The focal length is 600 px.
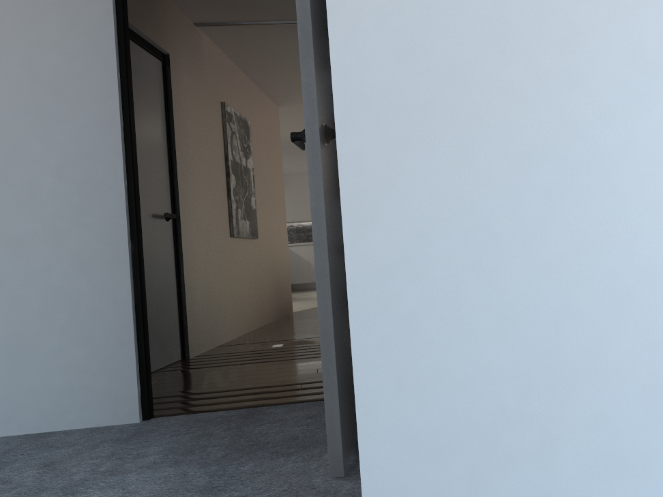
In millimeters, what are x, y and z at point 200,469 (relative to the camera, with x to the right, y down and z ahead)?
(-390, 663, 1864)

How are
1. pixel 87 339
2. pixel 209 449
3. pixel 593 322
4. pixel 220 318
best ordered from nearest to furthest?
pixel 593 322
pixel 209 449
pixel 87 339
pixel 220 318

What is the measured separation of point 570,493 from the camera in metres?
1.00

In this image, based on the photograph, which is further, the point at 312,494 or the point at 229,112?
the point at 229,112

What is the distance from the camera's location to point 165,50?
420 centimetres

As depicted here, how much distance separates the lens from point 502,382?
1.02 metres

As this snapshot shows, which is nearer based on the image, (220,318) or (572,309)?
(572,309)

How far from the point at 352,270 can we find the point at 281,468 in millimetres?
968

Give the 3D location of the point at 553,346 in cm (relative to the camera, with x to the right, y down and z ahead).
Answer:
(38, 17, 101)

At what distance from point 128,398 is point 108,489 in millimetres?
787

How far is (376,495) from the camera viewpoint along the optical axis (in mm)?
1051

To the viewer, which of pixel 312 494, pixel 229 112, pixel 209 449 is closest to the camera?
pixel 312 494

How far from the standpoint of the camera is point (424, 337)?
104 cm

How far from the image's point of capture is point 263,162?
6.51 meters

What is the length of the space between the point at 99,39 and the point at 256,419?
1.66 m

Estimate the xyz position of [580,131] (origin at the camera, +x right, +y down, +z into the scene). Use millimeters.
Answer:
(433, -204, 1001)

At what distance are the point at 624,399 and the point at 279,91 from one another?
6173mm

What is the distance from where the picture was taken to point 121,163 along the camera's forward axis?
2553 millimetres

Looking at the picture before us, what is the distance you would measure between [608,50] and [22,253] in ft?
7.64

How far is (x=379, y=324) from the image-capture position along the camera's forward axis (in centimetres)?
105

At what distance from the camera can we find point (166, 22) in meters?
4.25

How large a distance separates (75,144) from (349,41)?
183 cm

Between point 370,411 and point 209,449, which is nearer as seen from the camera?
point 370,411
